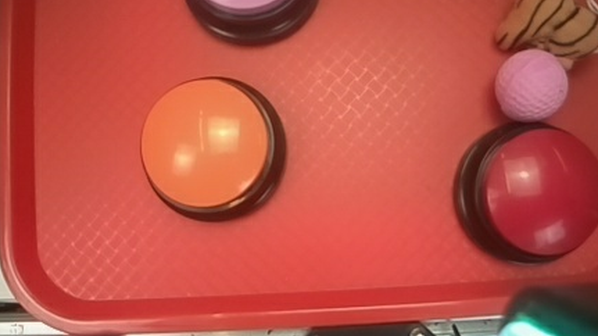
The red button seen at x=541, y=188 and the orange button seen at x=207, y=145: distance? Reply in plain English.
18.8 cm
The red tray seen at x=368, y=136 and the orange-striped plush tiger seen at x=555, y=18: distance? Reply in plain English.
12.9 cm
How far is the orange-striped plush tiger seen at x=555, y=18 from me, looking through this camera? Reply in plain English.
25.9 cm, roughly.
What's the distance to the small pink dimpled ball seen at x=532, y=85 from the camera position? Reply in plain English.
25.3 cm.
Before the grasp: does the small pink dimpled ball seen at x=532, y=85 fit within a 9 cm grip aperture? True or false?
true
